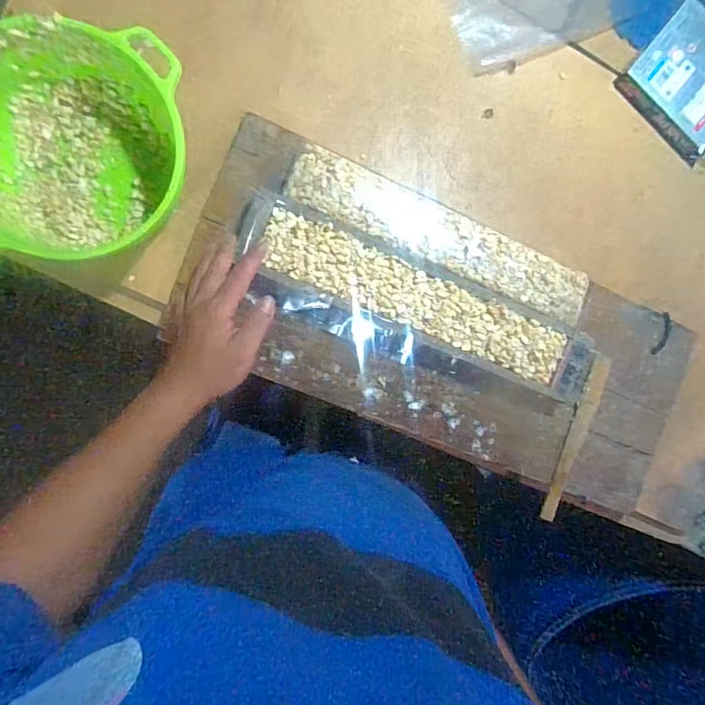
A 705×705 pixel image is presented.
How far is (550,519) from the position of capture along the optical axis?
0.58 metres

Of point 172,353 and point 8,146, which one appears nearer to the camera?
point 172,353

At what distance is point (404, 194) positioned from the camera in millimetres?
512

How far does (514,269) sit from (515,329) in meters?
0.07

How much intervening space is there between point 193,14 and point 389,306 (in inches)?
15.54

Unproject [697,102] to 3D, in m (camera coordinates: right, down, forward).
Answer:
(0.451, -0.327, 0.564)

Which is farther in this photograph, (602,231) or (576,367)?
(602,231)

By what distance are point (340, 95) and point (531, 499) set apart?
554mm

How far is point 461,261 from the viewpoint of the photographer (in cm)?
51.6

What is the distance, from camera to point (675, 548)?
0.63 meters

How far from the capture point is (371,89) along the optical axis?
1.736 feet

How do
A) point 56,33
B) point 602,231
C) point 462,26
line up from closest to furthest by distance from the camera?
point 56,33 < point 462,26 < point 602,231

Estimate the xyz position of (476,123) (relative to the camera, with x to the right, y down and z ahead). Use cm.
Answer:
(15.7, -28.9, 56.0)

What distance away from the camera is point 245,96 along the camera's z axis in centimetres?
52.1

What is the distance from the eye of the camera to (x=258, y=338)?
0.44m

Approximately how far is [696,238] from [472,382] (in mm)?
381

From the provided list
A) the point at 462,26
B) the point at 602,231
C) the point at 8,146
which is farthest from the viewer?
the point at 602,231

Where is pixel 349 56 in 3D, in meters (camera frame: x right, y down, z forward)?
(-0.003, -0.346, 0.523)

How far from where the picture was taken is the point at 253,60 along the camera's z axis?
1.707ft

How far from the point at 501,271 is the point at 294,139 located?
0.930ft

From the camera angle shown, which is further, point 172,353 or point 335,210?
point 335,210

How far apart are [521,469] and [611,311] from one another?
232mm

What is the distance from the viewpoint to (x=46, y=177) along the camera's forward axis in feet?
1.66
